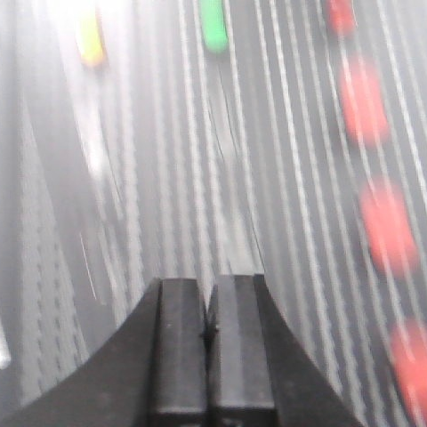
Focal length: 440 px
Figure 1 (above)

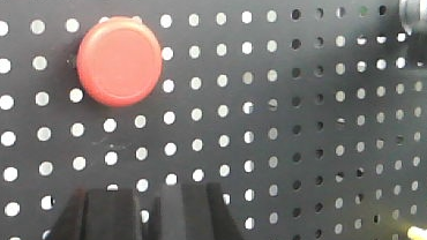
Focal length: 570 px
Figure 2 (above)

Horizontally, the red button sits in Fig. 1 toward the right.
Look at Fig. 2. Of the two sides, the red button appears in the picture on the left.
